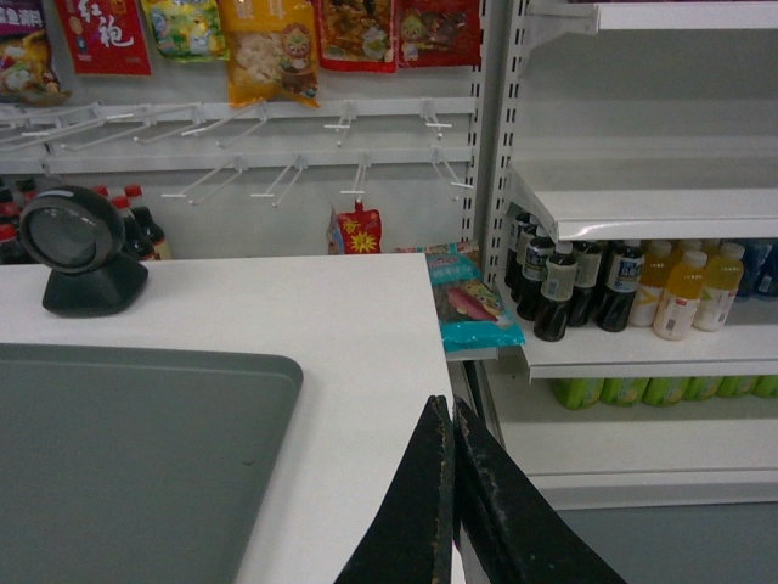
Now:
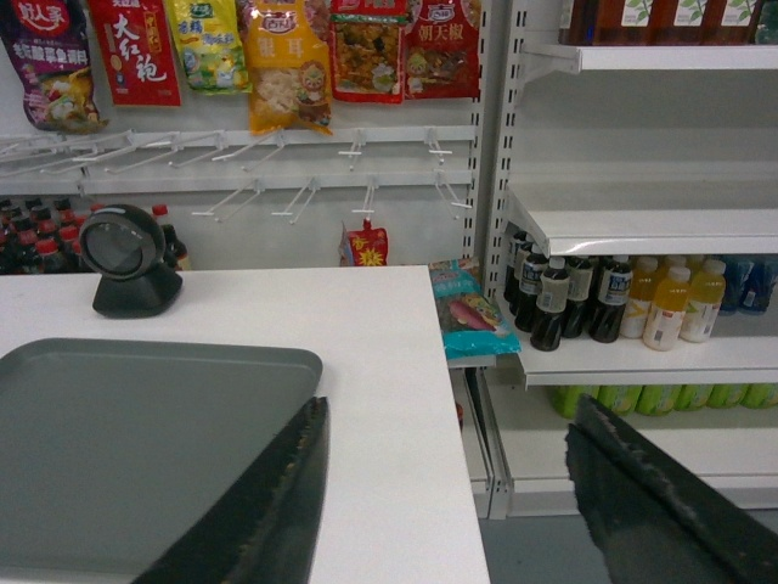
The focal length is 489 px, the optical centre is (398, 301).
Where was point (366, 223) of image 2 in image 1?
[357, 204]
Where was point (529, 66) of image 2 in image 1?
[535, 30]
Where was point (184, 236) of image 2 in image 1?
[161, 219]
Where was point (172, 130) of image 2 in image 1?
[142, 103]
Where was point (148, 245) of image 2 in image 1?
[103, 233]
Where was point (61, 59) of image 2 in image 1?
[12, 20]
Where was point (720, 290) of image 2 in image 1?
[737, 275]
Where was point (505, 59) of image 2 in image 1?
[508, 22]
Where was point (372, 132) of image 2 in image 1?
[363, 104]
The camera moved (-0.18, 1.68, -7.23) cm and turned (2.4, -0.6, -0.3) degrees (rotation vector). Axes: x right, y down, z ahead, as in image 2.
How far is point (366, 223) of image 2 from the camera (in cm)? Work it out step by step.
In image 1: (357, 204)
Lens distortion: small
With the camera's turn undone = (357, 204) rotated by (-2.4, 0.6, 0.3) degrees = (363, 225)
Parallax in x = 363 - 366 = -3 px, too small to triangulate
Depth by eye ≈ 112.5 cm
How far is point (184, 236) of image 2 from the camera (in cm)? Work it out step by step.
In image 1: (161, 219)
Lens distortion: small
With the camera's turn undone = (161, 219) rotated by (-2.4, 0.6, 0.3) degrees = (169, 239)
Parallax in x = 169 - 184 = -15 px
Pixels from centre = 169 - 398 = -229 px
Depth = (focal length * move right - pixels from centre * move ahead) / parallax = (489 * (-0.18) - (-229) * (-7.23)) / (-15) = (-88.02 - 1655.67) / (-15) = -1743.69 / (-15) = 116.2 cm
